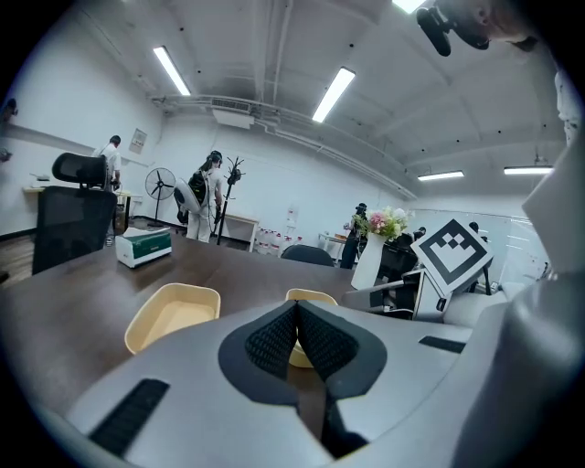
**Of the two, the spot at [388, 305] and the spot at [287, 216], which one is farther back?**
spot at [287, 216]

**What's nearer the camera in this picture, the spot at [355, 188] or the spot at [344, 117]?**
spot at [344, 117]

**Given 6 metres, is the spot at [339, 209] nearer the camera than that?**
Yes

